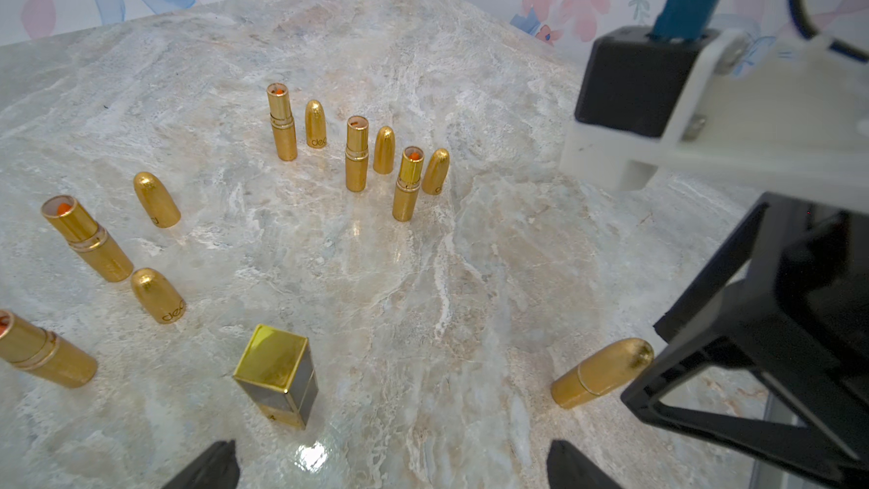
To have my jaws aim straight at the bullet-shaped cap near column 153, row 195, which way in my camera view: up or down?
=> Direction: up.
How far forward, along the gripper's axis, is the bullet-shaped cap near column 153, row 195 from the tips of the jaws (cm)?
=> 16.6 cm or so.
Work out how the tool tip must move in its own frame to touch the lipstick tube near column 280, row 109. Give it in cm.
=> I'd say 9.2 cm left, 7.3 cm up and 23.2 cm forward.
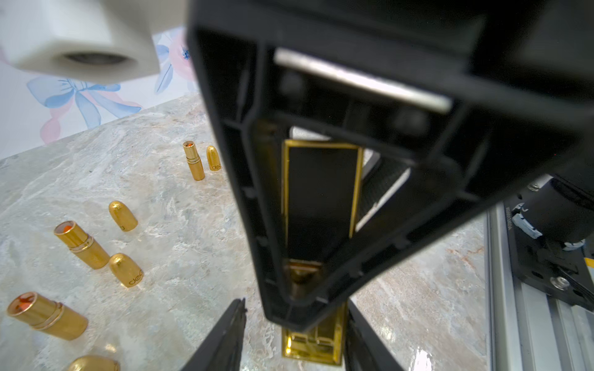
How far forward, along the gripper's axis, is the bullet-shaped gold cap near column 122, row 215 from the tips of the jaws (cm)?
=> 15.3 cm or so.
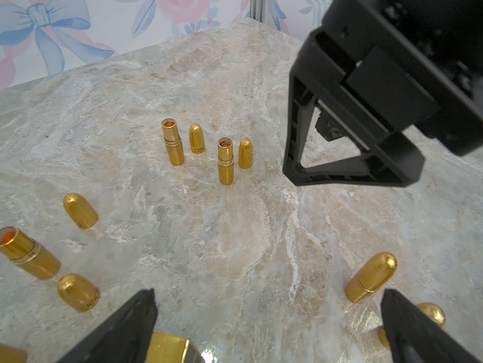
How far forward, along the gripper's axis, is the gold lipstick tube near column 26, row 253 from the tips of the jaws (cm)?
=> 7.6 cm or so.
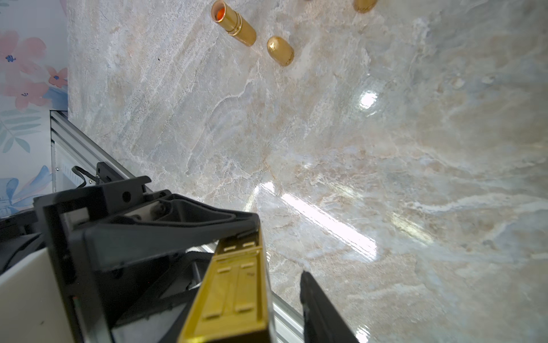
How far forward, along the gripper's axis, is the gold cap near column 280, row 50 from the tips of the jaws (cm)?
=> 14.6 cm or so.
